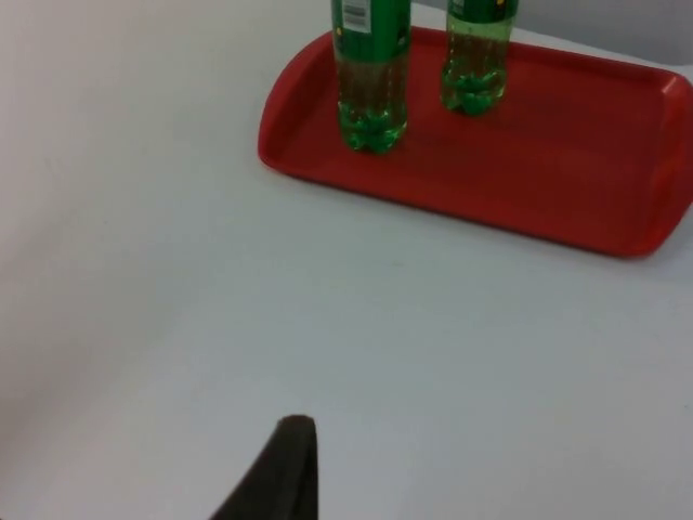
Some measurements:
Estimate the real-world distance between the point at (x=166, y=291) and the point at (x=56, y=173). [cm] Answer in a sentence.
The segment joining the point at (x=166, y=291) and the point at (x=56, y=173) has a length of 19.2 centimetres.
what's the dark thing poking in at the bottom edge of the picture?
probably part of the gripper
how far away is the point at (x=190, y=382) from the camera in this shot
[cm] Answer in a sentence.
From the viewpoint of this photo, the point at (x=190, y=382) is 46.0 centimetres away.
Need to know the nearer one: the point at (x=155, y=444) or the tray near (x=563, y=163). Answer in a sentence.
Of the tray near (x=563, y=163) and the point at (x=155, y=444), the one nearer the lens is the point at (x=155, y=444).
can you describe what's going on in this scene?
two green plastic bottles are standing in a red tray on a pale surface, with their tops cut off by the edge of the photo. most of the surface in front of the tray is empty, and a dark shape pokes in from the bottom.
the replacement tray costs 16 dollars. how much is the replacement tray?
the replacement tray costs 16 dollars.
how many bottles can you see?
two bottles
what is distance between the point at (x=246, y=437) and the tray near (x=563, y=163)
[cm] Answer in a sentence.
As the crow flies, the point at (x=246, y=437) to the tray near (x=563, y=163) is 36.1 centimetres.
